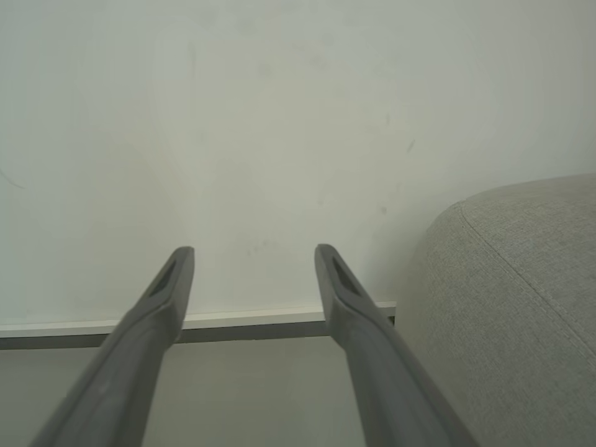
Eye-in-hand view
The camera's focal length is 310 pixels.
How much farther the skirting board near (54, 329) is than the seat near (550, 298) from the camera: 35 cm.
The photo places the pale wall near (240, 125) at a depth of 38 cm.
The distance from the seat near (550, 298) to the pale wall near (240, 125) is 33 cm.
The vector from the skirting board near (54, 329) to point (89, 341) has a length of 7 cm.
